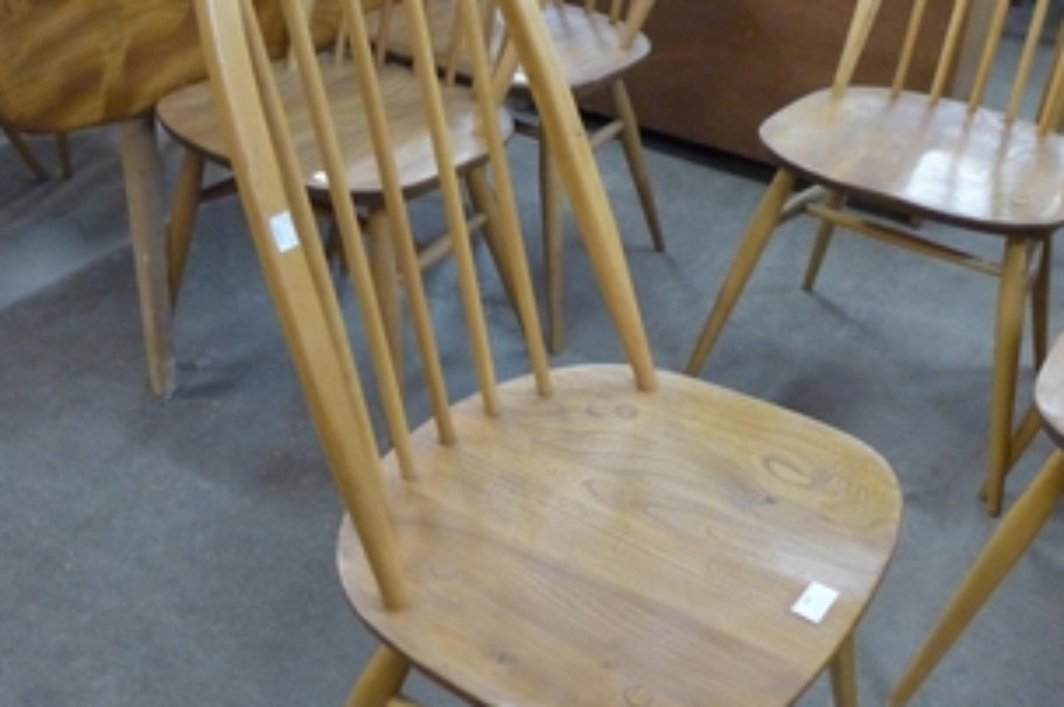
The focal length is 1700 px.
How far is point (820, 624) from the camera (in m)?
1.16
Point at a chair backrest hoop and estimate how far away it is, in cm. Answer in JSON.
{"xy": [302, 82], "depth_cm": 116.9}
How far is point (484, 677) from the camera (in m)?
1.11
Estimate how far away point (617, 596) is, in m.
1.18
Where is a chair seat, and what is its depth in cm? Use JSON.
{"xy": [628, 561], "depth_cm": 120.7}
